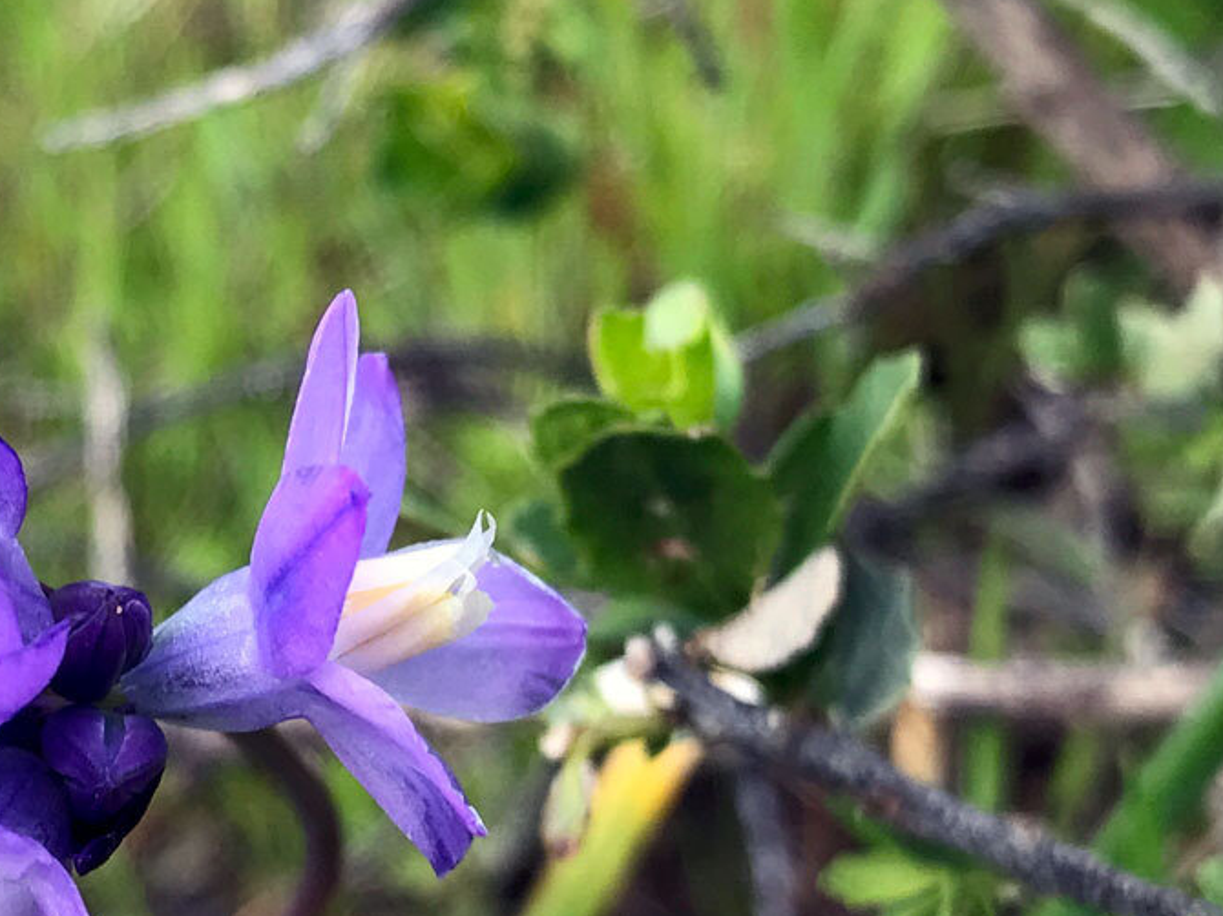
1. Quick check: width of the blue-violet flower at (x=362, y=614)?
1. 3.1 cm
2. 4.6 cm
1
2. What is the Euclidean distance between the flower cluster at (x=4, y=759) and the blue-violet flower at (x=362, y=614)?
2.3 cm
3. From where this photo was taken, how far away is the flower cluster at (x=4, y=759)?
1. 16.1 cm
2. 3.9 cm
3. 7.9 cm
1
4. Could you estimate how far the blue-violet flower at (x=362, y=614) is from the camera?
1. 35.9 cm
2. 17.1 cm
3. 3.9 cm
4. 8.1 cm
2
